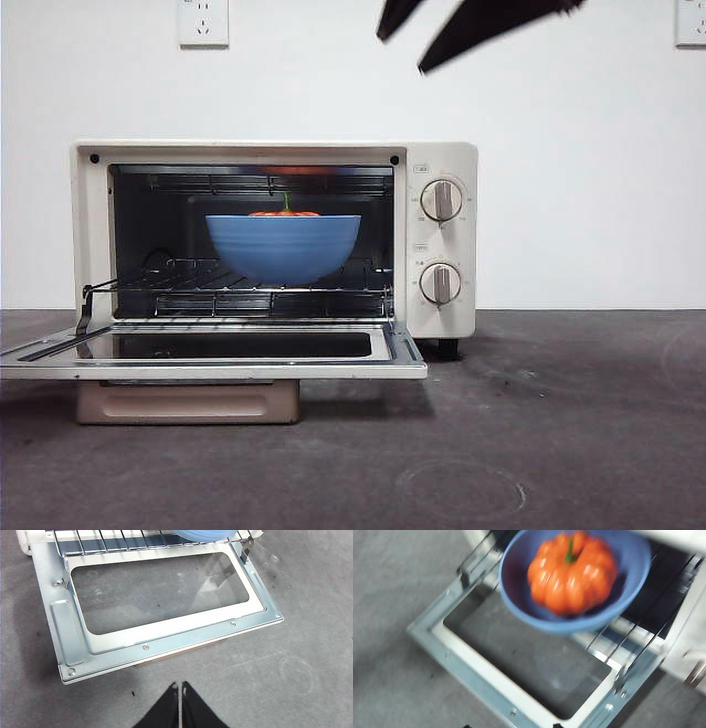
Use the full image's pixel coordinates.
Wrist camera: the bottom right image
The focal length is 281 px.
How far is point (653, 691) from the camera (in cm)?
32.3
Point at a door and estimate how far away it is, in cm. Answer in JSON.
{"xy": [493, 686], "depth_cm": 33.6}
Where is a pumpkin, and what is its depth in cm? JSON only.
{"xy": [572, 570], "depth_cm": 25.1}
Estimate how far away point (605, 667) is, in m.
0.347
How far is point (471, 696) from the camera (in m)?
0.375
